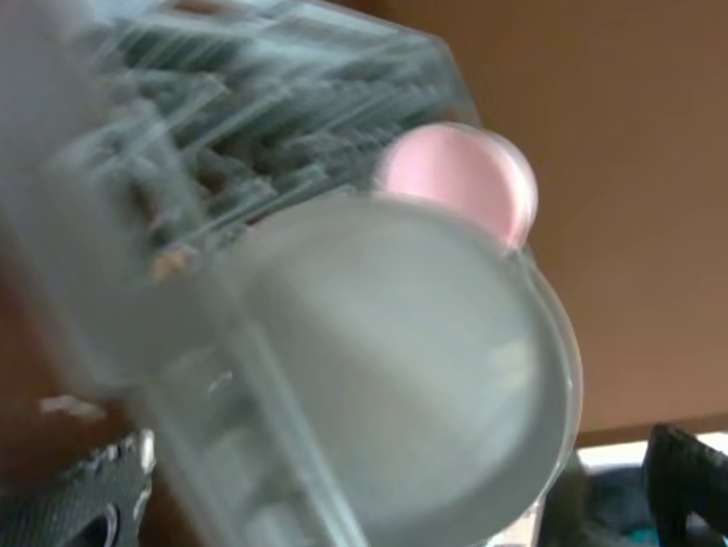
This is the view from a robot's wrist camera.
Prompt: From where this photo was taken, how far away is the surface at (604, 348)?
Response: Close to 76.5 cm.

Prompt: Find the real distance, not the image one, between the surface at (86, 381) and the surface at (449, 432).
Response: 17.4 cm or so.

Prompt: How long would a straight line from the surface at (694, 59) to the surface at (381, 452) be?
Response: The distance is about 65.5 cm.

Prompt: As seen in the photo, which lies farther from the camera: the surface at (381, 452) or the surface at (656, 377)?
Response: The surface at (656, 377), it's more distant.

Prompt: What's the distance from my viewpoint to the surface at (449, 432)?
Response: That's 22.4 cm.

